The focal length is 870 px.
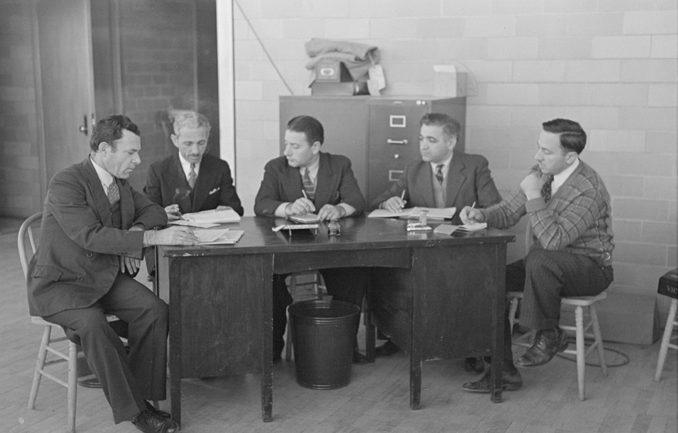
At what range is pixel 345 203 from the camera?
4.66m

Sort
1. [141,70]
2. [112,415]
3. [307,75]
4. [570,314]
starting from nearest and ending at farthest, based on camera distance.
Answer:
1. [112,415]
2. [570,314]
3. [307,75]
4. [141,70]

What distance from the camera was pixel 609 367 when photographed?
15.5 ft

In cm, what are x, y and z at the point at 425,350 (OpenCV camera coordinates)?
(40, 62, 402)

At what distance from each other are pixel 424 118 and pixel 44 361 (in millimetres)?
2344

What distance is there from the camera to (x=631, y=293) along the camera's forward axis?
5.61m

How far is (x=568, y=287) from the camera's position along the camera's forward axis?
4.20 metres

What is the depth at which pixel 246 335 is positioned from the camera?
3.81 m

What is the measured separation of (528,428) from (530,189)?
1.17 m

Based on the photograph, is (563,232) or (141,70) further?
(141,70)

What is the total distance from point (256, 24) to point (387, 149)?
1.60 metres

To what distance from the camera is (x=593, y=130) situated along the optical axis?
18.2 feet

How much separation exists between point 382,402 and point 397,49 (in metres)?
2.78

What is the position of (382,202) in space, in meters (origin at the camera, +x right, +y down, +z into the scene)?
(0.24, -0.08, 4.87)

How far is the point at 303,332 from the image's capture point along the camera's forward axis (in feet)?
13.7

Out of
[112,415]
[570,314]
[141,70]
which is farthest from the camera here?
[141,70]

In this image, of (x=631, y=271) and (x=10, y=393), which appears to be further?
(x=631, y=271)

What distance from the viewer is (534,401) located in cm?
416

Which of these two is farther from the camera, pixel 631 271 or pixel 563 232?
pixel 631 271

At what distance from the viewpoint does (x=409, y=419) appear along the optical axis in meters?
3.93

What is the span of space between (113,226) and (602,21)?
3314mm

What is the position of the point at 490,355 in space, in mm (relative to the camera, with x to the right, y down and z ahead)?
(718, 658, 4105)

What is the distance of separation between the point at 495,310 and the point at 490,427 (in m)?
0.54
